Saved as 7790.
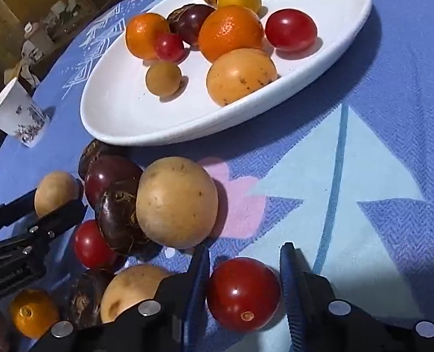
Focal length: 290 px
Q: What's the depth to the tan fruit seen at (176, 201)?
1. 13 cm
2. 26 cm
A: 1
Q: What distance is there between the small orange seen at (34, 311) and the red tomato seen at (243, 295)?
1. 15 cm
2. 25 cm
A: 1
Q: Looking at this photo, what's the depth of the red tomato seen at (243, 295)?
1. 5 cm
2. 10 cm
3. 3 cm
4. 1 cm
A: 2
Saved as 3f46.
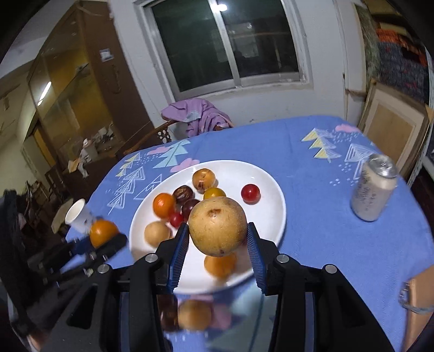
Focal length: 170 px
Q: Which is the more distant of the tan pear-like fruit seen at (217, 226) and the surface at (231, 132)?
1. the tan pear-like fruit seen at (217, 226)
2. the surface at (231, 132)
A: 2
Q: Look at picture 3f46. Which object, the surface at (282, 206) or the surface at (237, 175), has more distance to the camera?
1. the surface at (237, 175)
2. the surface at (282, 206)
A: 1
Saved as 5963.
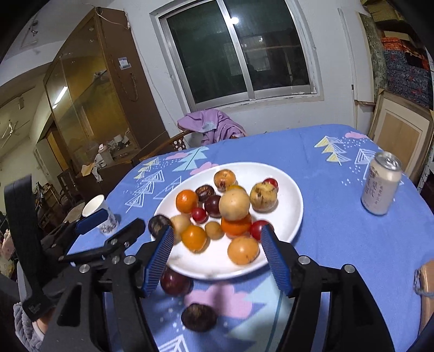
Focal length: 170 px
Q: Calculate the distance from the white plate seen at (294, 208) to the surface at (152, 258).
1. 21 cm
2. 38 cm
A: 1
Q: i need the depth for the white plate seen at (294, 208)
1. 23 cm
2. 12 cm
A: 1
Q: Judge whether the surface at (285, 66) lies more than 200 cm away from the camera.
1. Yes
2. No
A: 2
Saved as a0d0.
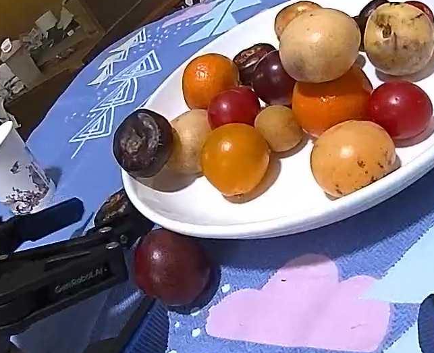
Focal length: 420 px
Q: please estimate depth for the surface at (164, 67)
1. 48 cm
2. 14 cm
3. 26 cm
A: 1
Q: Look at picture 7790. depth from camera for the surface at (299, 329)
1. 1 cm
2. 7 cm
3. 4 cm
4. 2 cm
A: 2
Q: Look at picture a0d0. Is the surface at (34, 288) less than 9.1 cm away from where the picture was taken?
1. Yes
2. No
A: 2
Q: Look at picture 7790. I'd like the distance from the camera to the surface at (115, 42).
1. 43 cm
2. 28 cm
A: 2
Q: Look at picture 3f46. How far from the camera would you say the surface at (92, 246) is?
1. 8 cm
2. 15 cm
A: 2
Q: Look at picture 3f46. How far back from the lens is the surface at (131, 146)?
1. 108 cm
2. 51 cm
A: 1
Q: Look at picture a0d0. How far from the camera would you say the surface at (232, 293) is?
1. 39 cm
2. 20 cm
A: 2
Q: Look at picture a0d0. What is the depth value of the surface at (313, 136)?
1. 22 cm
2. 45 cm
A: 1
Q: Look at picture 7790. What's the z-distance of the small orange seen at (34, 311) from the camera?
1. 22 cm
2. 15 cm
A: 2
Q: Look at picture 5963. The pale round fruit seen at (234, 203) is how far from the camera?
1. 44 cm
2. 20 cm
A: 2
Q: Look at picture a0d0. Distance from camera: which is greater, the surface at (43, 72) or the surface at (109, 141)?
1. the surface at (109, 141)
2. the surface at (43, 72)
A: 2
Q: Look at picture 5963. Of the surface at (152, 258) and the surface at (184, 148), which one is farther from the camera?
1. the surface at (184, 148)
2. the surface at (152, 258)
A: 1
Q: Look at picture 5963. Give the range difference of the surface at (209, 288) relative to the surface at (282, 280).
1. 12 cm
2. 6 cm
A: 1
